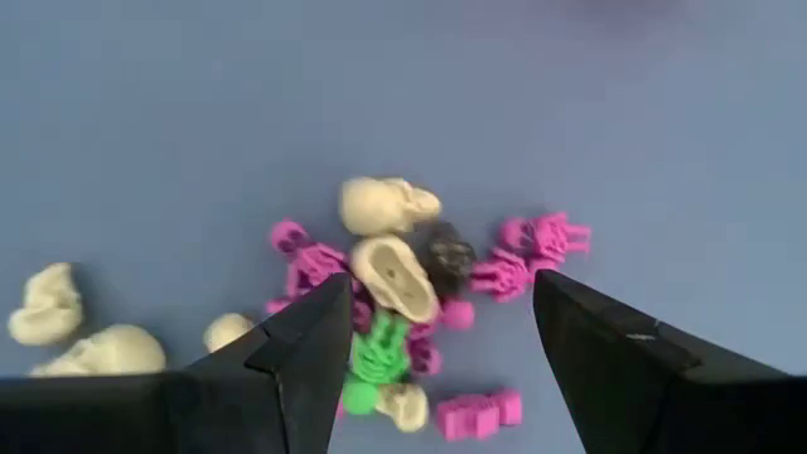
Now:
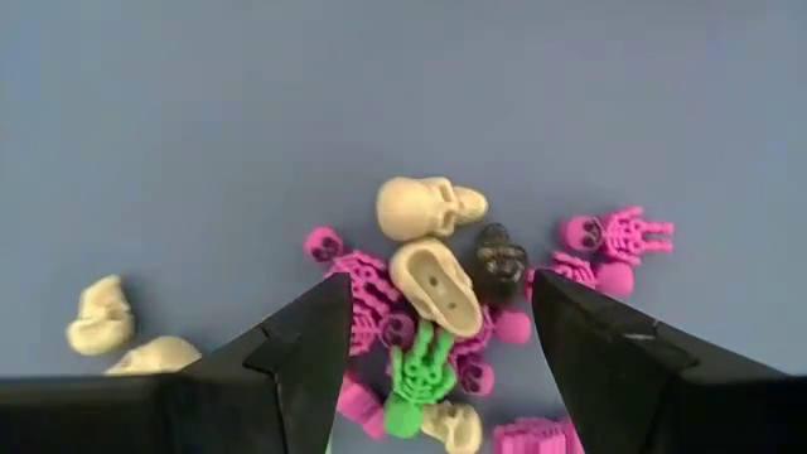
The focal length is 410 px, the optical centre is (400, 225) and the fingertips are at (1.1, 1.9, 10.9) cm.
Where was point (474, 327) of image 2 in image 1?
[428, 315]
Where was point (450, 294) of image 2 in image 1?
[407, 285]
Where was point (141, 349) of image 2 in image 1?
[95, 339]
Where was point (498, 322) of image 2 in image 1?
[446, 310]
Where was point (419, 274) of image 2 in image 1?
[379, 266]
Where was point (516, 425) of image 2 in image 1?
[457, 400]
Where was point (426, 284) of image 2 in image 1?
[385, 275]
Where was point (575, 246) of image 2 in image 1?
[513, 244]
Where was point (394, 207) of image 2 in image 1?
[358, 205]
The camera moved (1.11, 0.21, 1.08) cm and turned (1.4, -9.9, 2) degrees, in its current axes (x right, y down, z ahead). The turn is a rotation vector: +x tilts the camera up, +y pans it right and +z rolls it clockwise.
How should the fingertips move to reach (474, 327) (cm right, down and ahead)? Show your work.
In image 1: (428, 315)
Lens distortion: small
Corrected for the turn = (428, 315) rotated by (-1.4, 9.9, -2) degrees = (505, 326)
Parallax in x = 505 - 474 = 31 px
Pixels from centre = 505 - 400 = 105 px
Depth = (focal length * move right - pixels from centre * move ahead) / parallax = (410 * 1.11 - 105 * 1.08) / 31 = (455.1 - 113.4) / 31 = 341.7 / 31 = 11.0 cm
Right of the camera = (x - centre x) * depth / focal length = (474 - 400) * 11.0 / 410 = 2.0 cm
Down from the camera = (y - centre y) * depth / focal length = (327 - 225) * 11.0 / 410 = 2.7 cm
Offset = (right, down, depth) - fingertips = (2.0, 2.7, 11.0) - (1.1, 1.9, 10.9) = (0.9, 0.8, 0.1) cm
Between the fingers? yes
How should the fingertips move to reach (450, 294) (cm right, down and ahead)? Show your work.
In image 1: (407, 285)
Lens distortion: small
Corrected for the turn = (407, 285) rotated by (-1.4, 9.9, -2) degrees = (481, 295)
Parallax in x = 481 - 450 = 31 px
Pixels from centre = 481 - 400 = 81 px
Depth = (focal length * move right - pixels from centre * move ahead) / parallax = (410 * 1.11 - 81 * 1.08) / 31 = (455.1 - 87.48) / 31 = 367.62 / 31 = 11.9 cm
Right of the camera = (x - centre x) * depth / focal length = (450 - 400) * 11.9 / 410 = 1.5 cm
Down from the camera = (y - centre y) * depth / focal length = (294 - 225) * 11.9 / 410 = 2.0 cm
Offset = (right, down, depth) - fingertips = (1.5, 2.0, 11.9) - (1.1, 1.9, 10.9) = (0.4, 0.1, 1.0) cm
Between the fingers? maybe
